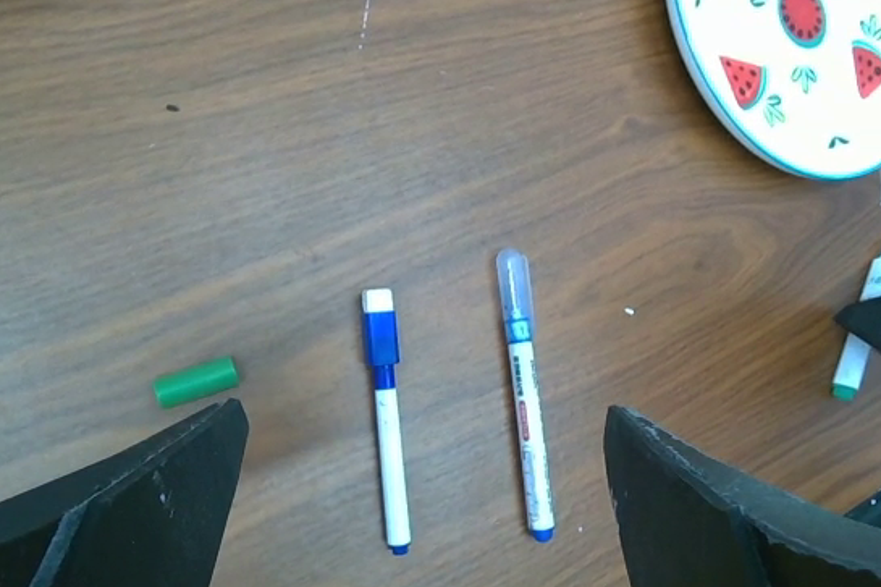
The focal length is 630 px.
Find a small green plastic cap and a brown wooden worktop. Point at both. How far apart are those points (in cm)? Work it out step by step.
Small green plastic cap: at (196, 384), depth ≈ 23.9 cm
Brown wooden worktop: at (173, 165), depth ≈ 25.0 cm
Difference across the image ≈ 8.7 cm
Depth difference = 25.0 - 23.9 = 1.1 cm
Distance = √(difference across the image² + depth difference²) = √(8.7² + 1.1²) = 8.8 cm
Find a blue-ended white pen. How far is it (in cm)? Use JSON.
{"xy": [385, 416], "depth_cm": 26.7}
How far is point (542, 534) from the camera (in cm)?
28.9
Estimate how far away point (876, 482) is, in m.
0.383
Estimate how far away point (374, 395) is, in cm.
27.4
